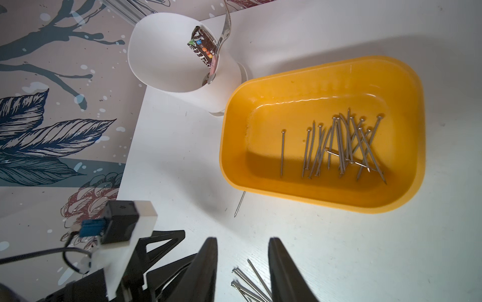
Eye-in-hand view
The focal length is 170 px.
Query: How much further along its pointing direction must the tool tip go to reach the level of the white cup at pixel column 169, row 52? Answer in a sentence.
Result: Along where the gripper points, the separation between its tips and the white cup at pixel column 169, row 52 is 27.0 cm.
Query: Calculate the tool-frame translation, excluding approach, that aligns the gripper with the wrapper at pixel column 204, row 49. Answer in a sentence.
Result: The in-plane displacement from the gripper axis to the wrapper at pixel column 204, row 49 amounts to 6.7 cm left and 10.0 cm up.
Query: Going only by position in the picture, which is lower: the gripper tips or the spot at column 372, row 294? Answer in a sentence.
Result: In the picture, the spot at column 372, row 294 appears lower than the gripper tips.
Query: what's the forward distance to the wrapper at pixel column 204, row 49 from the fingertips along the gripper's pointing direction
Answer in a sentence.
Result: The along-axis distance from the fingertips to the wrapper at pixel column 204, row 49 works out to 27.0 cm.
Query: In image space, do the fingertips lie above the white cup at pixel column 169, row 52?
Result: No.
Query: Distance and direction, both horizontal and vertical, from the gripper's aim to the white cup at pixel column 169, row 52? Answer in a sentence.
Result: For a straight-on approach to the white cup at pixel column 169, row 52, shift the end effector 12.8 cm left and 9.7 cm up.
